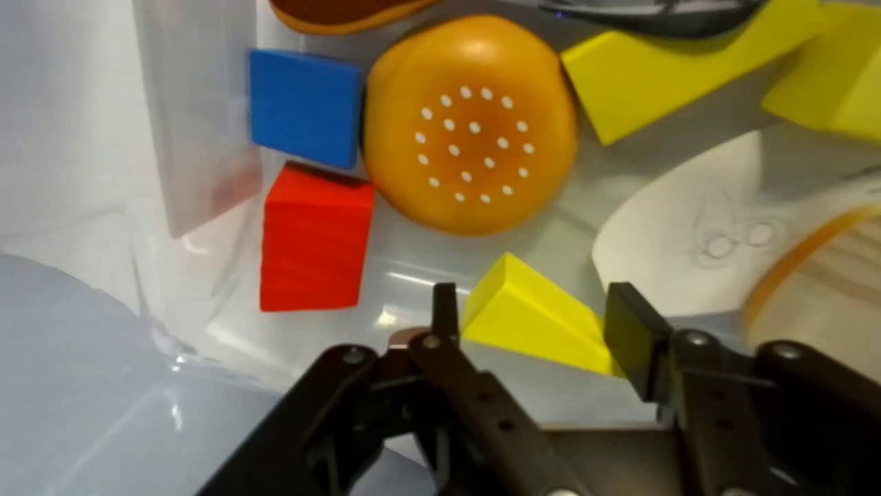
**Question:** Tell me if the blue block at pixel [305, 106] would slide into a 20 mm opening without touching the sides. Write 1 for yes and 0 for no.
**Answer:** 0

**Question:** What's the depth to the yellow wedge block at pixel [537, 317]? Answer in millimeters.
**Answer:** 160 mm

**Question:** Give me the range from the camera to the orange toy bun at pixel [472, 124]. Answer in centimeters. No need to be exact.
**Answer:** 15 cm

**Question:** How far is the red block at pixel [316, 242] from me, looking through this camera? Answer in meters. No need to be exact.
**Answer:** 0.18 m

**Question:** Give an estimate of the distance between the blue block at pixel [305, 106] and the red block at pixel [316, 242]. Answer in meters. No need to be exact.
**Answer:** 0.05 m

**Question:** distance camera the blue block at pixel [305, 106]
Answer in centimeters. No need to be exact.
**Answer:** 16 cm

